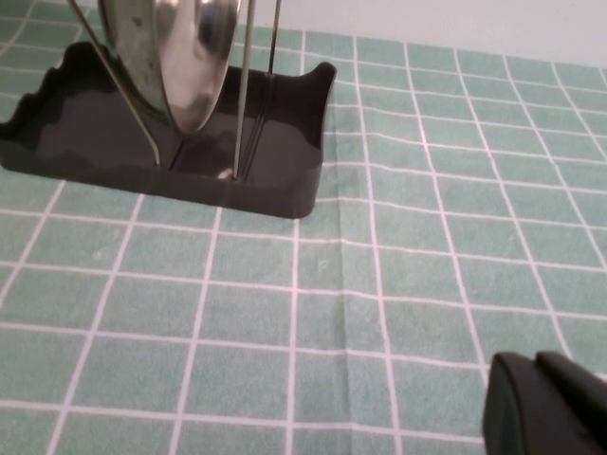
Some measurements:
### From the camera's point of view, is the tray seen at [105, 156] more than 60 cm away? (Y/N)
N.

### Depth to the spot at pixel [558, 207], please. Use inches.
16.0 in.

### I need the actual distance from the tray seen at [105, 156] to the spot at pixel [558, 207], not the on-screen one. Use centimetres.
31.1 cm.

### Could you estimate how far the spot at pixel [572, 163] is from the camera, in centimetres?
45.1 cm.

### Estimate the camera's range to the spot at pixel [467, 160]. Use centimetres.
43.5 cm.

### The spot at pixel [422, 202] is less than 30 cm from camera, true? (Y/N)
N.

